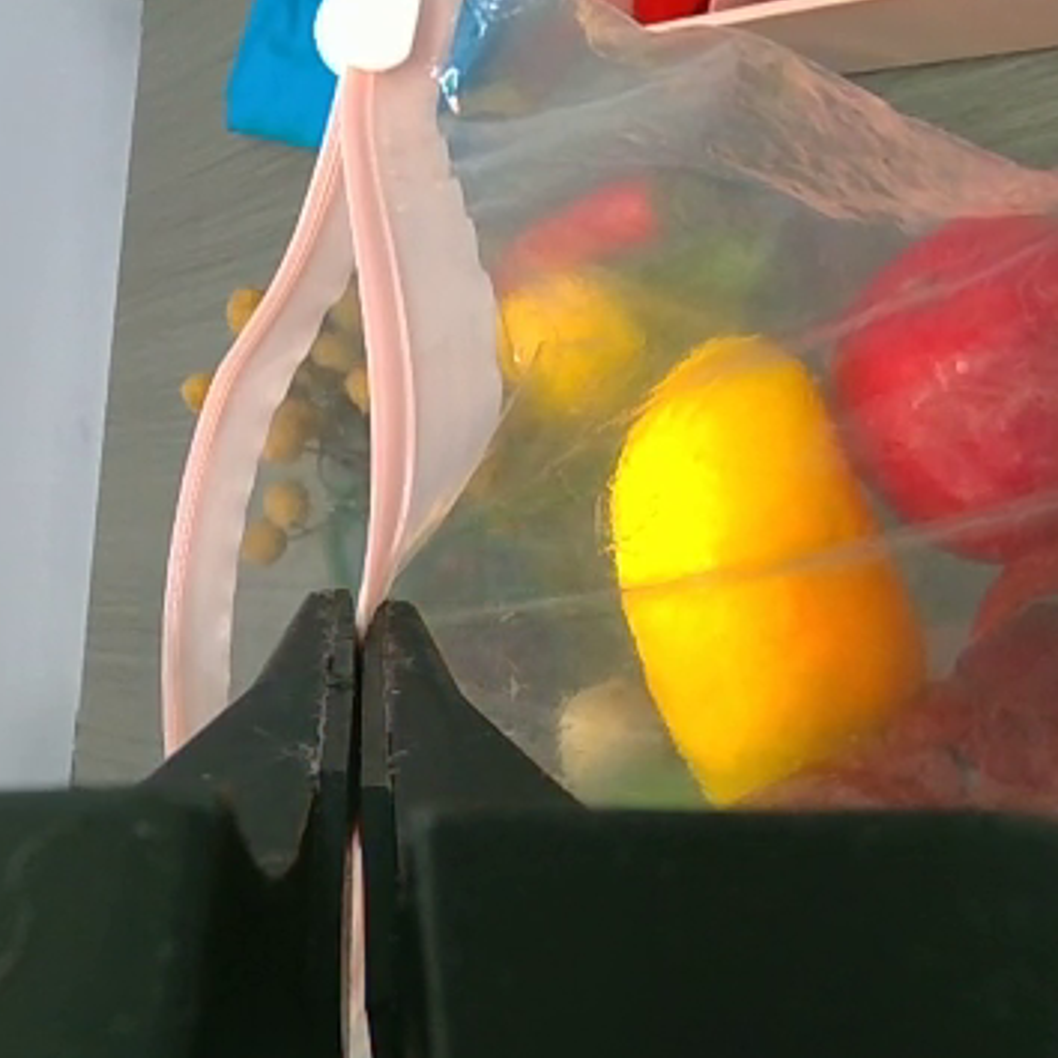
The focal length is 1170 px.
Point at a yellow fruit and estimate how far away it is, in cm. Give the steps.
Location: (778, 629)
Endpoints: (664, 379), (826, 752)
Apparent size = √((826 − 664)² + (752 − 379)²) = 407 px
Real size ≈ 8.4 cm
Depth = focal length × real size ÷ apparent size = 1170 × 8.4 ÷ 407 = 24.1 cm
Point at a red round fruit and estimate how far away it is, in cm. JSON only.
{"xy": [1023, 360], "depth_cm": 26.5}
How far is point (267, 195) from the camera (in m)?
0.77
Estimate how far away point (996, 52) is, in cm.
41.3
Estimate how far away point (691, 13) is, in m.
0.45
